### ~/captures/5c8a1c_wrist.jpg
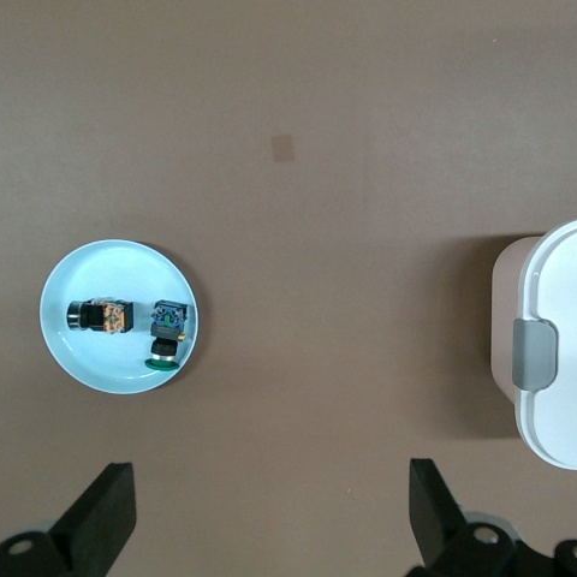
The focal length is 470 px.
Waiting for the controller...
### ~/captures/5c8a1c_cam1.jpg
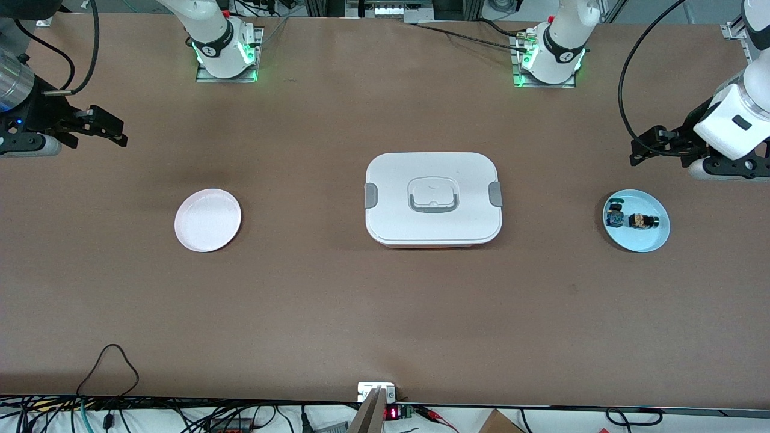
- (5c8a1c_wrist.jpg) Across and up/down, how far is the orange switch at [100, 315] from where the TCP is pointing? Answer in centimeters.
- Left 22.2 cm, up 0.6 cm.
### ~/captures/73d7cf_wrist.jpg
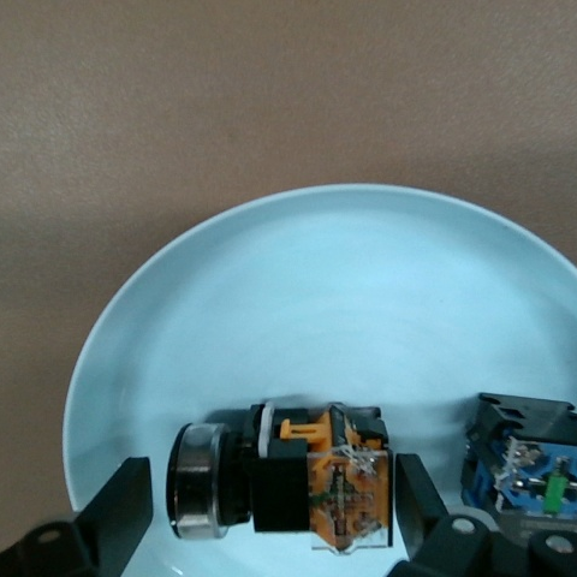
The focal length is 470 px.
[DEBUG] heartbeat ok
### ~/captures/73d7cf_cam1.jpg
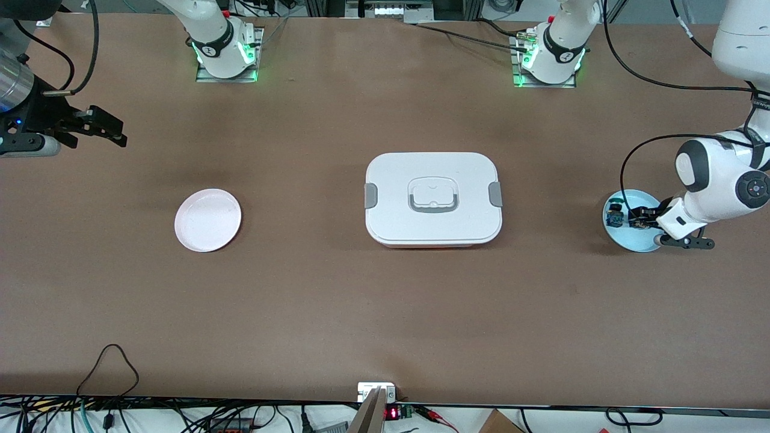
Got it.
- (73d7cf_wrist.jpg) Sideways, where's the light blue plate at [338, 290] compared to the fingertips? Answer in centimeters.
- Right 2.1 cm.
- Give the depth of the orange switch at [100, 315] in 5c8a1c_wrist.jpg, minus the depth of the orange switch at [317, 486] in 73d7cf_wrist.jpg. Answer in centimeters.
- 39.3 cm.
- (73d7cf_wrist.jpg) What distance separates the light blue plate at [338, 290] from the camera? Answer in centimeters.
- 14.7 cm.
